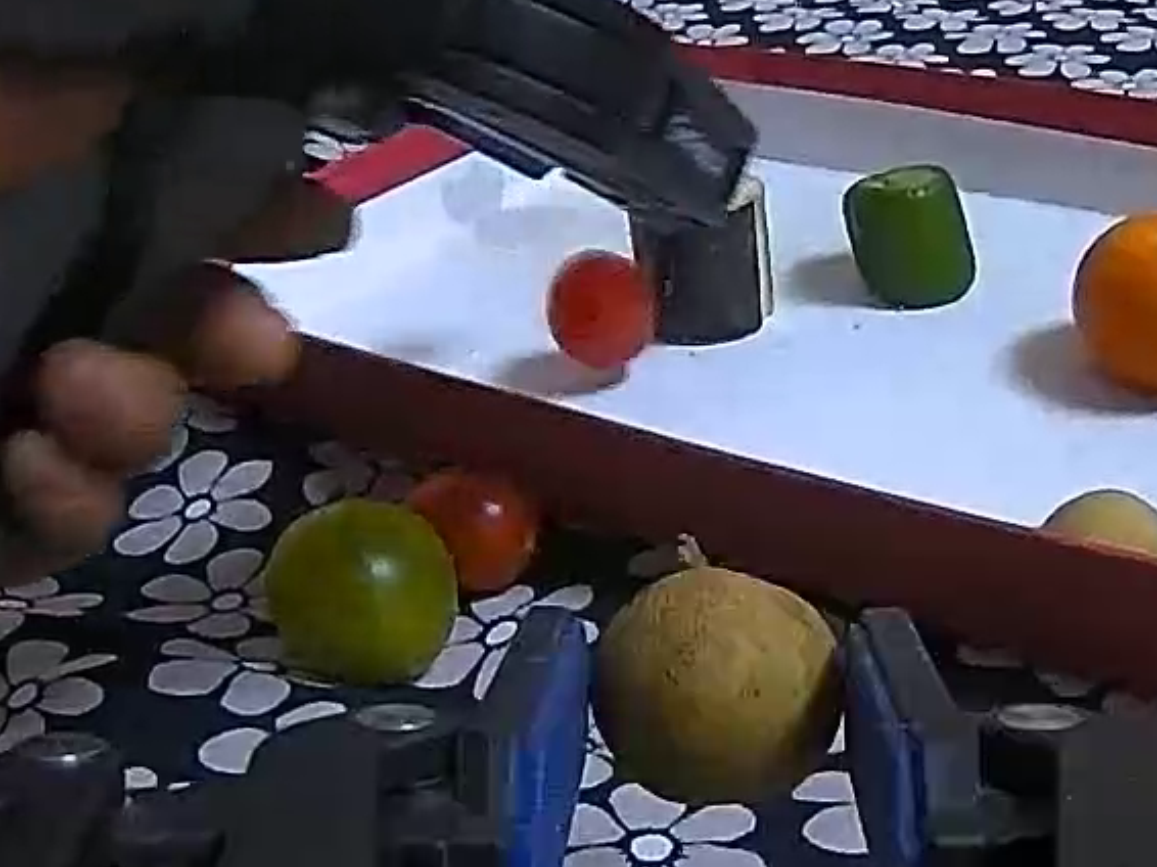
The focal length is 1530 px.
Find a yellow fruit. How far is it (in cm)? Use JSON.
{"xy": [710, 694], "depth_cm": 13.7}
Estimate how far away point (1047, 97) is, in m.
0.414
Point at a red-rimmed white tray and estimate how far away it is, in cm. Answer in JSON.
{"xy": [847, 510], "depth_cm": 25.5}
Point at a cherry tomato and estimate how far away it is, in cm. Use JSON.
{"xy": [483, 520], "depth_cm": 28.6}
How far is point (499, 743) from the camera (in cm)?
10.2
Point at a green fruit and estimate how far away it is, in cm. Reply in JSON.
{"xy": [358, 583], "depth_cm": 25.9}
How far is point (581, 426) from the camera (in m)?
0.283
